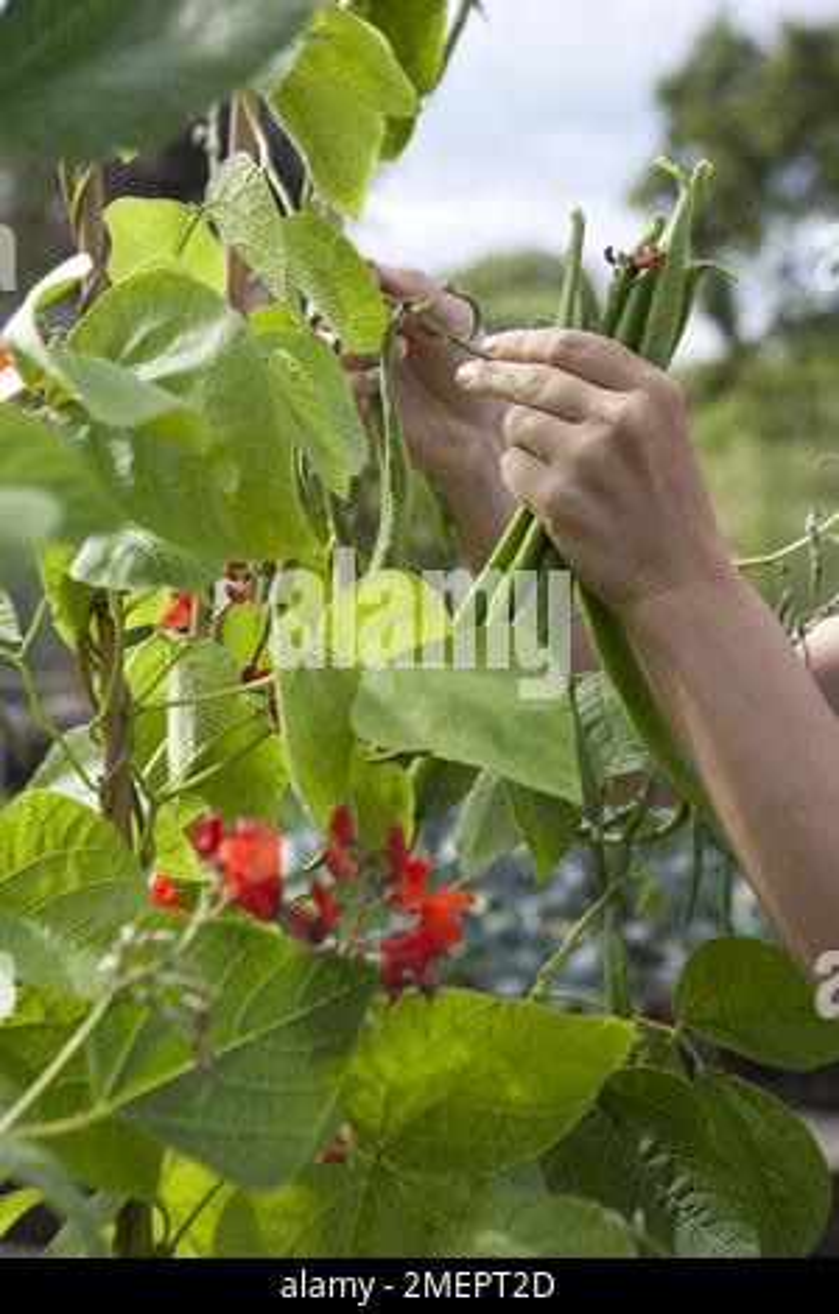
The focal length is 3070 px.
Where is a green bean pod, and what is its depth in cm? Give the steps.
Pixel: (390, 465)
Edges: (390, 566), (395, 317)
Size in the image = √((395 − 390)² + (566 − 317)²) = 249 px
Real size ≈ 12.5 cm
Distance from the camera = focal length × real size ÷ size in the image = 3070 × 12.5 ÷ 249 = 154.1 cm
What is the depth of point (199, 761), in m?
1.48
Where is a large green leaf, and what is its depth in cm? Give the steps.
Pixel: (476, 1080)
Edges: (342, 1102), (627, 1055)
Size in the image = √((627 − 342)² + (1102 − 1055)²) = 289 px
Real size ≈ 11.5 cm
Distance from the camera = focal length × real size ÷ size in the image = 3070 × 11.5 ÷ 289 = 122.2 cm
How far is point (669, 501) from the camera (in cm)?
150.0
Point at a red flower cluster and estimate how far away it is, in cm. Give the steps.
Pixel: (323, 907)
Edges: (194, 848), (462, 929)
Size in the image = √((462 − 194)² + (929 − 848)²) = 280 px
Real size ≈ 10.6 cm
Distance from the camera = focal length × real size ÷ size in the image = 3070 × 10.6 ÷ 280 = 116.2 cm
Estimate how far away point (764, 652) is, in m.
1.52
